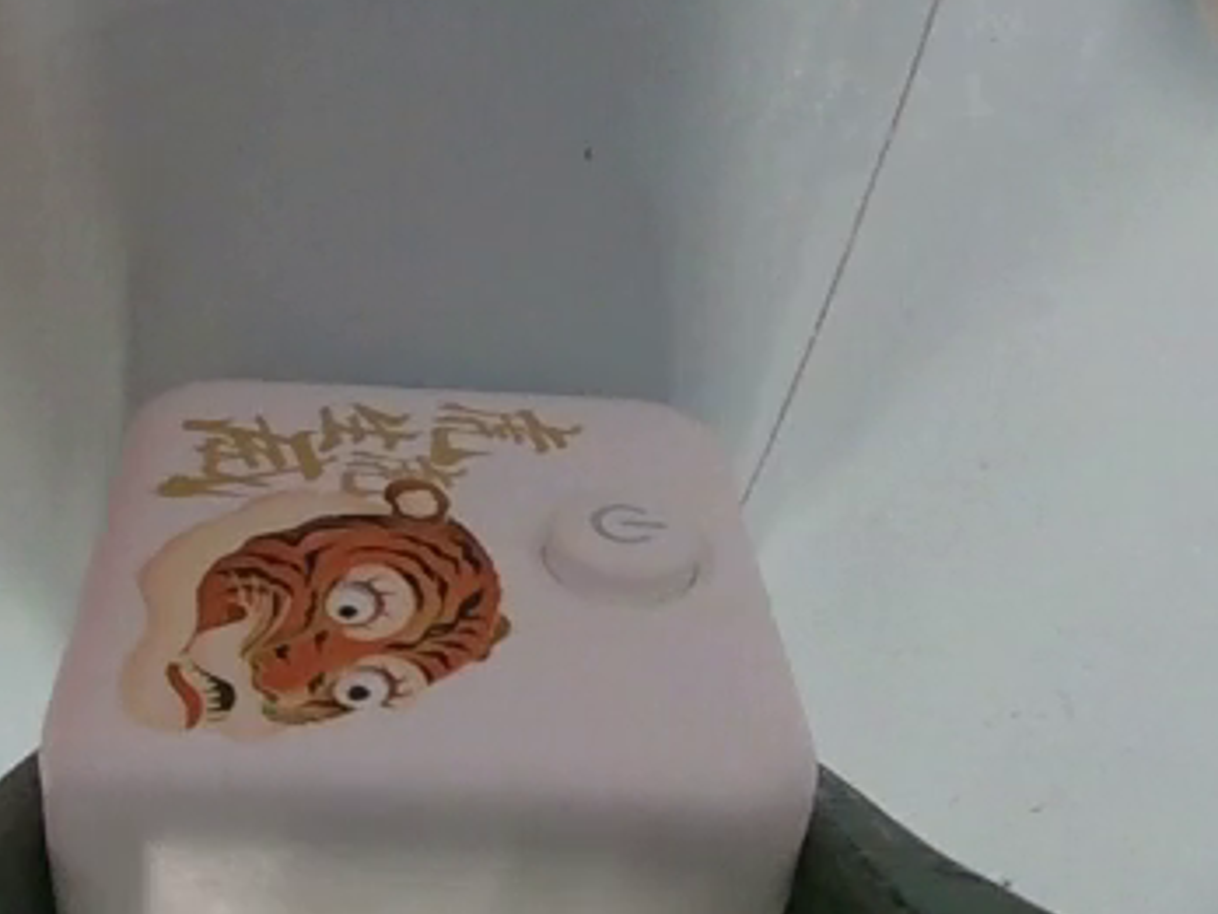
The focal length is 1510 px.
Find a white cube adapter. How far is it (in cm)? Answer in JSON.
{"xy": [432, 765], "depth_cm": 10.5}
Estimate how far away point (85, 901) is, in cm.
10.8
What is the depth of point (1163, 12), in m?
0.13
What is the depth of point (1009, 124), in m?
0.14
